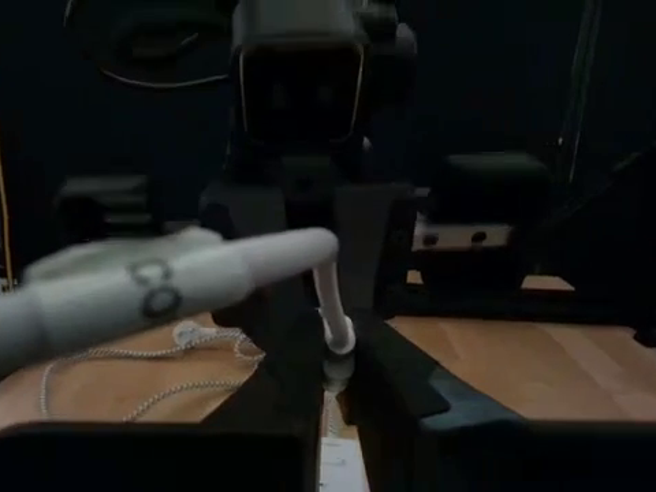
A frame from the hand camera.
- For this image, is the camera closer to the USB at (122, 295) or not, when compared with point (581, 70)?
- yes
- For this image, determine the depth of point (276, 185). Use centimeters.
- The camera is 17.7 centimeters from point (276, 185).
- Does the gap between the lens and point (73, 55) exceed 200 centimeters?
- no
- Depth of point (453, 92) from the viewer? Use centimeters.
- 128.0 centimeters, roughly.
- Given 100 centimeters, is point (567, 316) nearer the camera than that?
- yes
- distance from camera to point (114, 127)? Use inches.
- Estimated at 43.7 inches.
